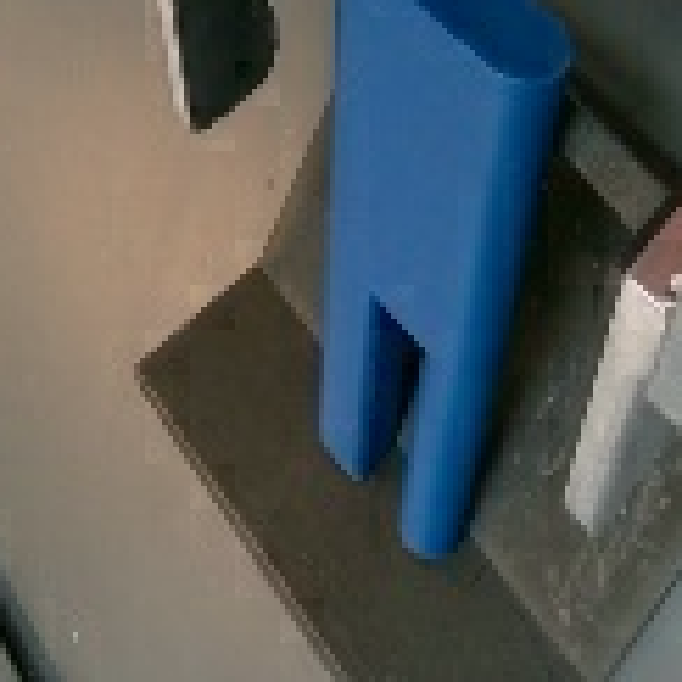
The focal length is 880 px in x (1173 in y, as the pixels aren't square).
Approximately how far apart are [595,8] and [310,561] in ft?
0.369

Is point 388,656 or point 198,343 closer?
point 388,656

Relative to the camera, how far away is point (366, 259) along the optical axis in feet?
0.548

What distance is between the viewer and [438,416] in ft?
0.558

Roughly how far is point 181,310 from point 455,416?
12.0 centimetres

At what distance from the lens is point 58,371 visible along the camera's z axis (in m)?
0.297

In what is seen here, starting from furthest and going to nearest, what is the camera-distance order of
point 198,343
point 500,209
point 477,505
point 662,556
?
point 198,343
point 477,505
point 662,556
point 500,209

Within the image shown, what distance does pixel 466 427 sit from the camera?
0.170 m

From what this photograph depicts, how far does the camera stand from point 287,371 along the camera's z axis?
22.3 centimetres

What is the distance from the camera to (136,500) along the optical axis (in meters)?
0.277

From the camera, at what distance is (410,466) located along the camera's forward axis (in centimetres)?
18.6

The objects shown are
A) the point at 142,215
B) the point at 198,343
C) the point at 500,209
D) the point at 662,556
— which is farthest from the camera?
the point at 142,215

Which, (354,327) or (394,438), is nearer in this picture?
(354,327)

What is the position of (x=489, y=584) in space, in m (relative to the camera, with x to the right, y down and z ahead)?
(0.034, 0.042, 0.199)

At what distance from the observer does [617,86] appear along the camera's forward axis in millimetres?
191

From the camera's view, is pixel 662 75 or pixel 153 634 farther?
pixel 153 634

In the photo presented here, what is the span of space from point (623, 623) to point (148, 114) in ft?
0.578

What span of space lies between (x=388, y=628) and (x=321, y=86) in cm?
10.8

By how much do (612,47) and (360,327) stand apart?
73 millimetres

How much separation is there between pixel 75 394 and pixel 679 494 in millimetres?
196

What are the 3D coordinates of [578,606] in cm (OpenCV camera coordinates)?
(5.3, 4.4, 19.0)

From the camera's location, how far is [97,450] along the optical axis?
0.287 m

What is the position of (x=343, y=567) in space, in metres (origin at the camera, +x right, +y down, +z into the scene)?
(0.001, 0.039, 0.200)
